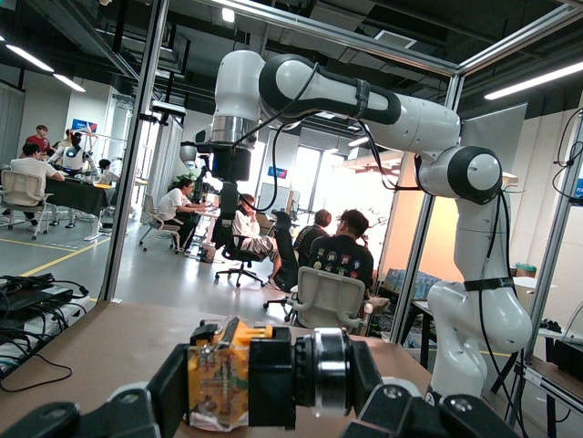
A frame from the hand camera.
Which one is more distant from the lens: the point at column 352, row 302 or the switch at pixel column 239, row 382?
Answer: Probably the point at column 352, row 302.
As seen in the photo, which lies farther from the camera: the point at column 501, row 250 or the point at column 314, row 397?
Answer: The point at column 501, row 250 is farther.
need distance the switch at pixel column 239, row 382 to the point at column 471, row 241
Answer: 28.6 inches
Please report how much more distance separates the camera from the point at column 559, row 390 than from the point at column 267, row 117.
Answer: The point at column 559, row 390 is farther by 30.9 inches.
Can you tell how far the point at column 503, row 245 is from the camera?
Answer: It's 28.5 inches away.
